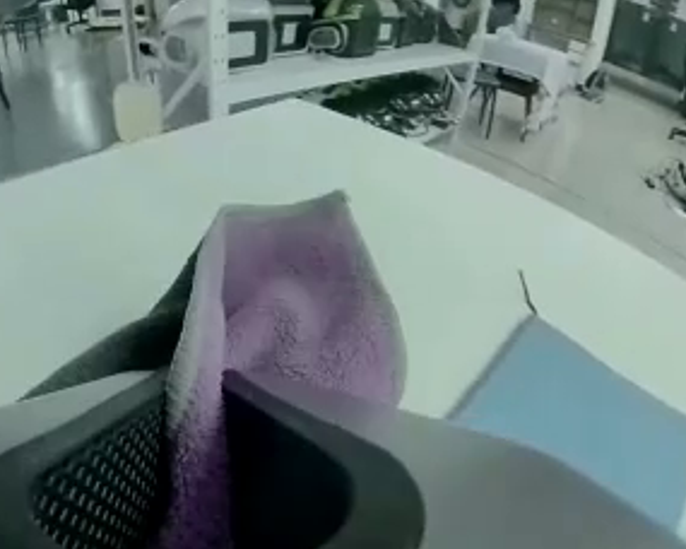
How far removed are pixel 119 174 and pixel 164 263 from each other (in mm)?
160

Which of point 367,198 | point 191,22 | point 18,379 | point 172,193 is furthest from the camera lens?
point 191,22

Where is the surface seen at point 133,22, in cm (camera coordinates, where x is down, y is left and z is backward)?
(-90.5, 69.6, -94.3)

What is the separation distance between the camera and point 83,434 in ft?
0.20

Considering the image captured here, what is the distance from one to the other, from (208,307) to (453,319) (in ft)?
0.66

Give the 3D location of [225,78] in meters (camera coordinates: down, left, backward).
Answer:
(-0.513, 0.283, -0.827)

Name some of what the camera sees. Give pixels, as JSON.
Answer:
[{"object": "notebook", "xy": [586, 427]}, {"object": "cloth", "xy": [268, 340]}]

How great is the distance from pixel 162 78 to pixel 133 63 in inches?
9.86

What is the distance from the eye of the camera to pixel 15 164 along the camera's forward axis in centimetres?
107.2

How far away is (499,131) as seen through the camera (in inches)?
114.99

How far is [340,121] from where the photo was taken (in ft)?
1.66

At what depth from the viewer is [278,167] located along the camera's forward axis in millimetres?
384

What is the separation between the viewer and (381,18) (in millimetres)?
1468

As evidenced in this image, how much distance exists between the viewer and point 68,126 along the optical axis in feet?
4.55

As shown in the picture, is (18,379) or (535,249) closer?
(18,379)

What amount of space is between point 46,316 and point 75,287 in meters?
0.03

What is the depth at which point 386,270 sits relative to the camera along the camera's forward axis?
296 millimetres

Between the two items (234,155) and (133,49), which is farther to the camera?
(133,49)
